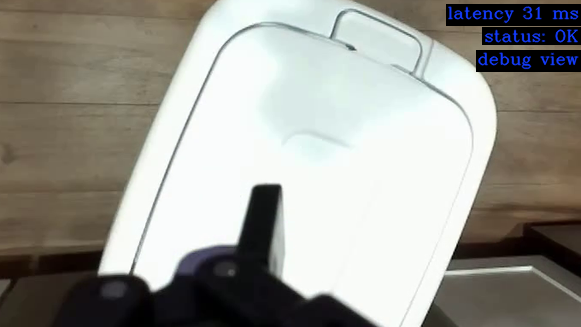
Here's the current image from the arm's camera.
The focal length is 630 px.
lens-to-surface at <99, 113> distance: 1103 mm
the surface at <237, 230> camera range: 571 mm
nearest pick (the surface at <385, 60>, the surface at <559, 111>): The surface at <385, 60>
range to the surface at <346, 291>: 606 mm
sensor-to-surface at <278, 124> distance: 555 mm
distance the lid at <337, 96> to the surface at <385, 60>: 57 mm
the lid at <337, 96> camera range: 560 mm
